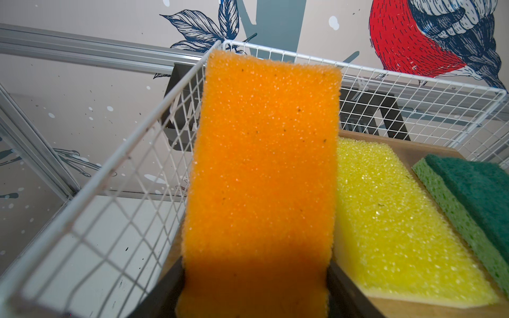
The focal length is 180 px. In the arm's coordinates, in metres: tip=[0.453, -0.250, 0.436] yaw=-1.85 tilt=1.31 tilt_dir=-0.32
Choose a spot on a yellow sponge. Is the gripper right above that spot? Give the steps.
Yellow sponge: pixel (399, 220)
Where the gripper would land: (251, 258)
Offset right in the picture: about 0.093 m
Offset up in the picture: about 0.021 m
Picture right, in the arm's axes = (cos(yaw), sin(yaw)) = (cos(-1.85), sin(-1.85)) = (-0.276, -0.961)
Picture up, in the arm's axes = (-sin(yaw), cos(yaw)) = (0.961, -0.276)
Move = offset right * picture right + offset up * picture up = 0.093 * (-0.276, -0.961) + 0.021 * (0.961, -0.276) = (-0.005, -0.095) m
Goal = tip + move = (0.453, -0.250) + (-0.005, -0.095) = (0.448, -0.345) m
Distance to move = sqrt((-0.005)^2 + (-0.095)^2) = 0.095 m
Lined up (within 0.02 m)? 0.095 >= 0.02, so no
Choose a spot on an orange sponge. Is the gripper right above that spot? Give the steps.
Orange sponge: pixel (262, 165)
Where the gripper would land: (251, 258)
Offset right in the picture: about -0.002 m
Offset up in the picture: about 0.021 m
Picture right, in the arm's axes = (cos(yaw), sin(yaw)) = (cos(-1.85), sin(-1.85)) = (-0.276, -0.961)
Picture up, in the arm's axes = (-sin(yaw), cos(yaw)) = (0.961, -0.276)
Move = offset right * picture right + offset up * picture up = -0.002 * (-0.276, -0.961) + 0.021 * (0.961, -0.276) = (0.021, -0.004) m
Goal = tip + move = (0.453, -0.250) + (0.021, -0.004) = (0.474, -0.254) m
Distance to move = sqrt(0.021^2 + (-0.004)^2) = 0.021 m
Lined up (within 0.02 m)? 0.021 >= 0.02, so no
